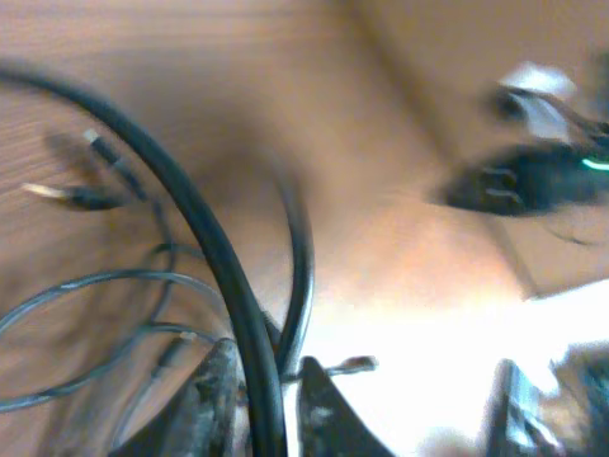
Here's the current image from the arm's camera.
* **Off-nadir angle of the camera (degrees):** 53
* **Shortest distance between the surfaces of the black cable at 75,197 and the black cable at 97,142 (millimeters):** 13
